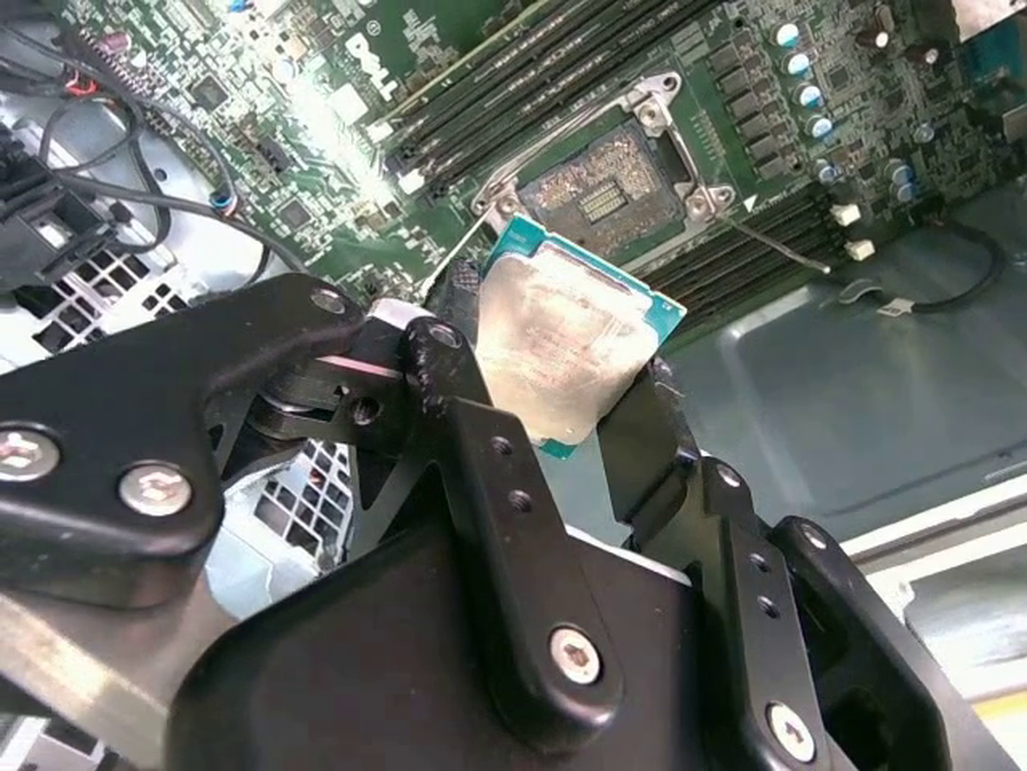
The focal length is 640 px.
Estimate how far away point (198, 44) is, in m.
0.253
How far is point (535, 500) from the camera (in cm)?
8.1
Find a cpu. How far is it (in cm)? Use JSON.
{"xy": [562, 344], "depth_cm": 14.4}
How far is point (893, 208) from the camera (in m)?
0.286
